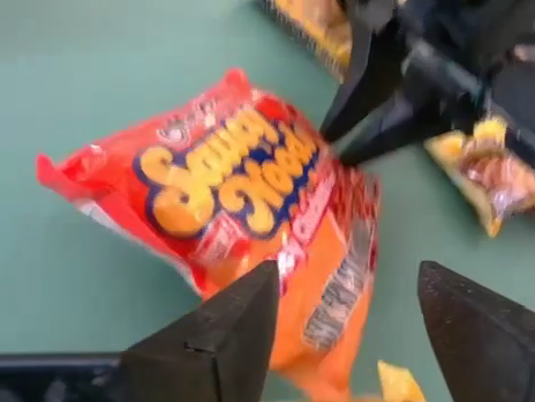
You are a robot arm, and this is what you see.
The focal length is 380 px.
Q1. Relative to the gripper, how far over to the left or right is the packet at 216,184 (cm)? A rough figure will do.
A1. Roughly 4 cm left.

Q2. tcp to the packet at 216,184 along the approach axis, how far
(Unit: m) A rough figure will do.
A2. 0.02 m ahead.

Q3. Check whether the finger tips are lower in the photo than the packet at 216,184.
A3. Yes.

